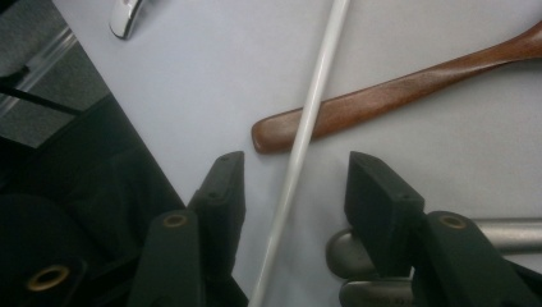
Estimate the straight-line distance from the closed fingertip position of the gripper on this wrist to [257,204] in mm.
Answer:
25

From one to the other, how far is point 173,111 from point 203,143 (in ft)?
0.08

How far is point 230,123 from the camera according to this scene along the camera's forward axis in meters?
0.13

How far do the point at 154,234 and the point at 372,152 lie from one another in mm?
90

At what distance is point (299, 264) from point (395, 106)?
0.07 meters

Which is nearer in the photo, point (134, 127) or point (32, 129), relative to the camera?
point (134, 127)

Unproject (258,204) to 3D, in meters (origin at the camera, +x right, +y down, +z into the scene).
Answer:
(-0.005, 0.023, 0.124)

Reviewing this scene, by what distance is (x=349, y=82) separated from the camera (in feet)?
0.41

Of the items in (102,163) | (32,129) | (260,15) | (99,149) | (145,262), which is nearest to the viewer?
(145,262)

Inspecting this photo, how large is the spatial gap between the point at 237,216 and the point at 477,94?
10.6 centimetres

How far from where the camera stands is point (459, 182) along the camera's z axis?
0.11m

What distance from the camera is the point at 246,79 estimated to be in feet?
0.45

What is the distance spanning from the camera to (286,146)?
0.393 feet

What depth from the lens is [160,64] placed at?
14.9 centimetres

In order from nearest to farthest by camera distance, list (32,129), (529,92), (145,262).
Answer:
(145,262)
(529,92)
(32,129)

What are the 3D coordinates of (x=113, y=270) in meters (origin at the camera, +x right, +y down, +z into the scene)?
(-0.035, 0.026, 0.061)

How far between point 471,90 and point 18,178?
16.13 inches

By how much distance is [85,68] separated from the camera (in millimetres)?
1013

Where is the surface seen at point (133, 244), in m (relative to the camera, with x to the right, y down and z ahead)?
(-0.093, 0.062, 0.187)

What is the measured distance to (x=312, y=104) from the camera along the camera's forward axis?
4.72 inches

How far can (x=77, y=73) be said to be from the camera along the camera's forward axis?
1.02 meters

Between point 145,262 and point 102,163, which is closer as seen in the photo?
point 145,262

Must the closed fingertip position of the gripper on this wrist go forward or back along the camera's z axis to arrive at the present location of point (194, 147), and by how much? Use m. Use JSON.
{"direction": "forward", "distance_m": 0.024}

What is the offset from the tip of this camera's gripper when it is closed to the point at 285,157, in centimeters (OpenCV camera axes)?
(-0.2, -0.5, 1.2)

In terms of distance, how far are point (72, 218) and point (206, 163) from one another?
148 millimetres

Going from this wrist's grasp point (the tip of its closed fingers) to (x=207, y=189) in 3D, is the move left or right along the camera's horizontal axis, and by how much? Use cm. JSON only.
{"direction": "left", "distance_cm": 2.6}

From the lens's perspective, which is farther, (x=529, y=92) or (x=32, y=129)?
(x=32, y=129)
